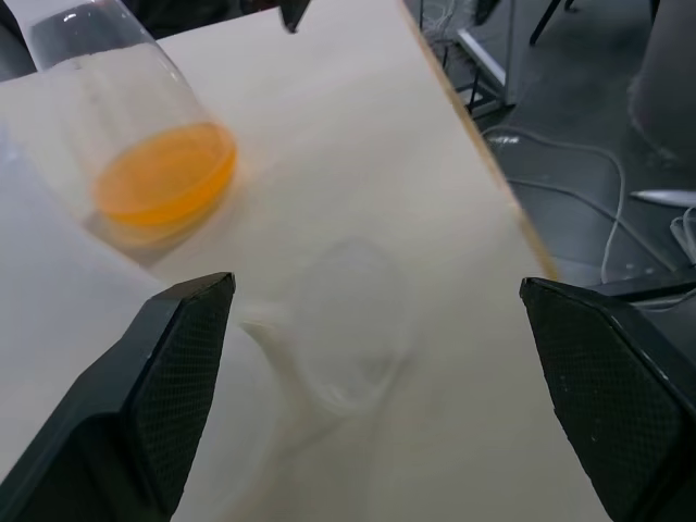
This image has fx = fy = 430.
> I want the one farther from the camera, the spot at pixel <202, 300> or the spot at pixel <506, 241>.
spot at pixel <506, 241>
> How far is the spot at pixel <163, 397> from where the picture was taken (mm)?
63
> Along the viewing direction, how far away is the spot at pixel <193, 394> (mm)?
74
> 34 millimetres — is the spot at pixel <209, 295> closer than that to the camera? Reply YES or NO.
NO.
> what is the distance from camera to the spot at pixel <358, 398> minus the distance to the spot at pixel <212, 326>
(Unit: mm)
88
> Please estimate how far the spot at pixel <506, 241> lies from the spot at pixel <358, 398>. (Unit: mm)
112
